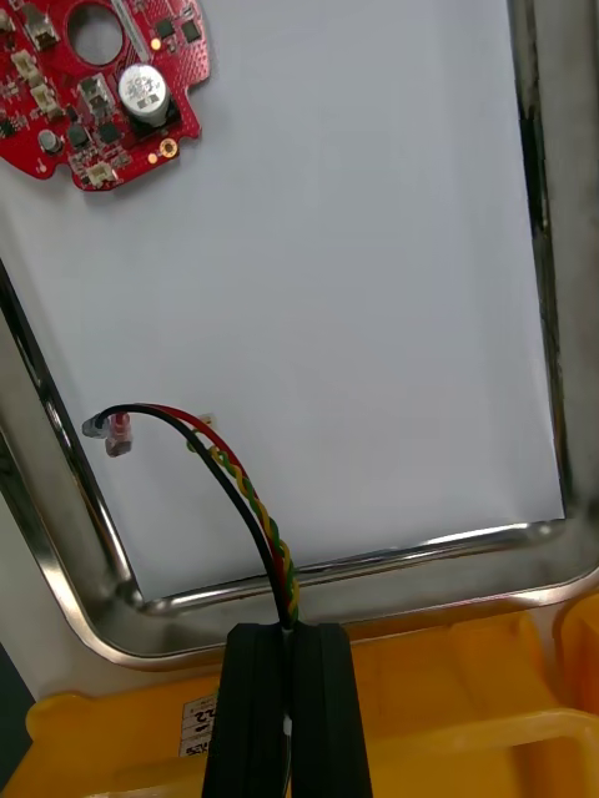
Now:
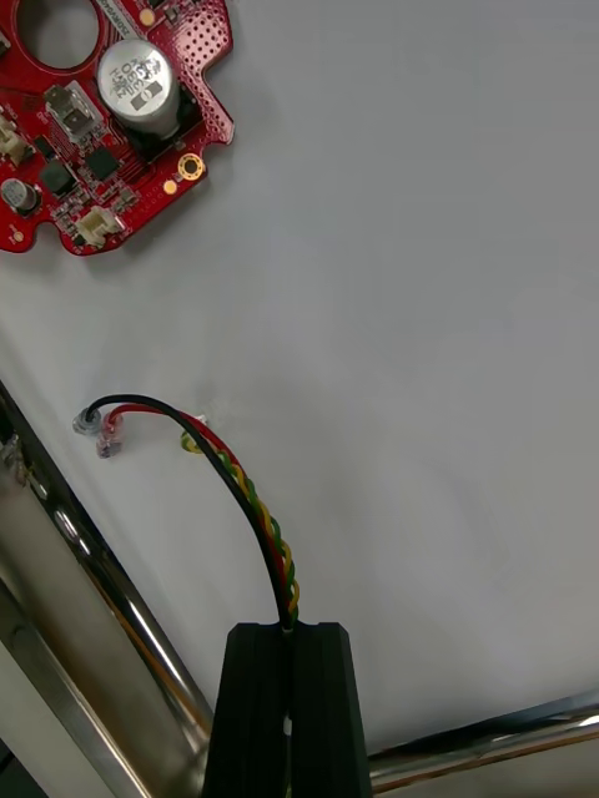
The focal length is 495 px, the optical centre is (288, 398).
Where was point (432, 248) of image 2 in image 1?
[317, 234]
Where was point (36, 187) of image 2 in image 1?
[62, 138]
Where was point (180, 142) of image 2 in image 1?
[164, 130]
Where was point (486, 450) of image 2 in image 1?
[333, 374]
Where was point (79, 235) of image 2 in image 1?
[86, 176]
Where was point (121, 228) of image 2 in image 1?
[115, 178]
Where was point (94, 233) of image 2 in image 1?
[97, 178]
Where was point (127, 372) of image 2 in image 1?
[101, 278]
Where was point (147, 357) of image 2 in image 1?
[117, 270]
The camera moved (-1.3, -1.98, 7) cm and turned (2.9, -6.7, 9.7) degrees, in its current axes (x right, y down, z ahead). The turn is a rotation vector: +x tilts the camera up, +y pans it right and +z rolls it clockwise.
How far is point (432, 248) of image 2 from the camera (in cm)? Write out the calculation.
Same point in image 1: (317, 234)
Lens distortion: small
Corrected for the turn = (317, 234) rotated by (-2.9, 6.7, -9.7) degrees = (349, 252)
Shift in x = 349 − 432 = -83 px
Pixels from centre = 349 − 288 = 61 px
Depth = (focal length × move right − pixels from centre × move ahead) ÷ shift = (495 × (-1.3) − 61 × 7) ÷ (-83) = (-643.5 − 427) ÷ (-83) = -1070.5 ÷ (-83) = 12.9 cm
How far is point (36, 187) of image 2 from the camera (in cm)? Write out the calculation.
Same point in image 1: (62, 138)
Lens distortion: small
Corrected for the turn = (62, 138) rotated by (-2.9, 6.7, -9.7) degrees = (98, 214)
Shift in x = 98 − 36 = 62 px
Pixels from centre = 98 − 288 = -190 px
Depth = (focal length × move right − pixels from centre × move ahead) ÷ shift = (495 × (-1.3) − (-190) × 7) ÷ 62 = (-643.5 − (-1330)) ÷ 62 = 686.5 ÷ 62 = 11.1 cm
